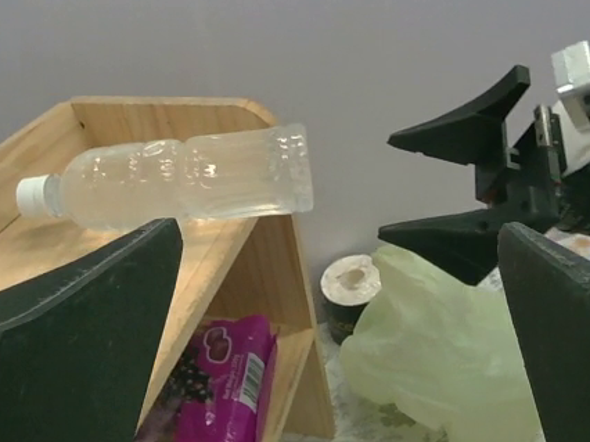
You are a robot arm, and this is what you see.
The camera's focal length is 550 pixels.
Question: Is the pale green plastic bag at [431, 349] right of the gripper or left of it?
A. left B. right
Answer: B

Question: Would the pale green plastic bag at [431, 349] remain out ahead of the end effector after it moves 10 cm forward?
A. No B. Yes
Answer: B

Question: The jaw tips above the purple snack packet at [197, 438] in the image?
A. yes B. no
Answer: A

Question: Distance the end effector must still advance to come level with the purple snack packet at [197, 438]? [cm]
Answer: 2.3 cm

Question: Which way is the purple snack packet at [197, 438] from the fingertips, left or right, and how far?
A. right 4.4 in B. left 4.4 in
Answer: B

